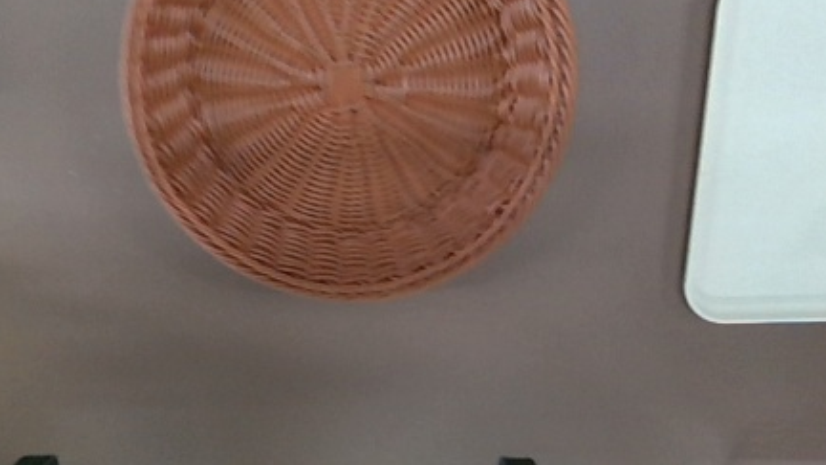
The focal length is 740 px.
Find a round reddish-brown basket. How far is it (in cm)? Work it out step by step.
Pixel: (348, 54)
Edges: (123, 70), (574, 70)
Apparent size = 574 - 123 = 451 px
Actual size ≈ 28.6 cm
Distance = focal length · actual size / apparent size = 740 · 28.6 / 451 = 46.9 cm
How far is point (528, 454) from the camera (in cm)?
62.0
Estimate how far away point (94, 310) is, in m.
0.597
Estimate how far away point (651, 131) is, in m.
0.529
